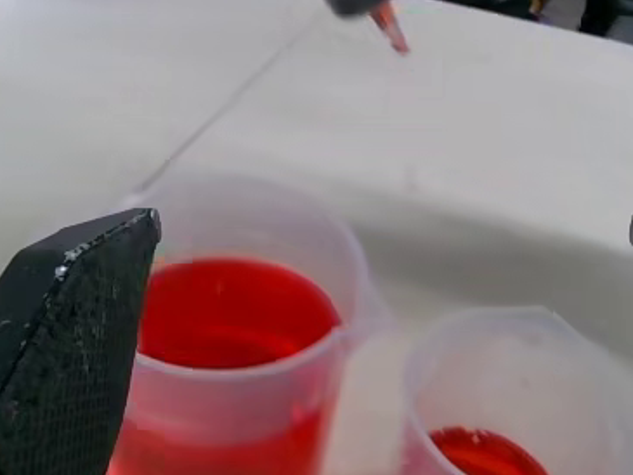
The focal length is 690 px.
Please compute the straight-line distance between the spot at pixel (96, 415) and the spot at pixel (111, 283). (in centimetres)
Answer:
1.5 centimetres
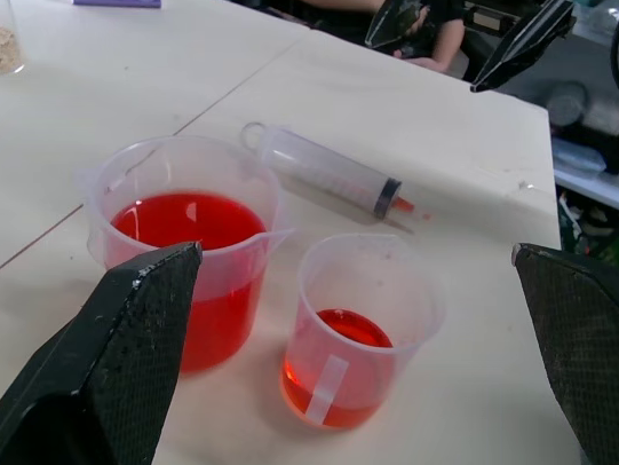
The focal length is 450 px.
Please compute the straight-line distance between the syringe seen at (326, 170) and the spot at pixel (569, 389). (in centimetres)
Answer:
33.7 centimetres
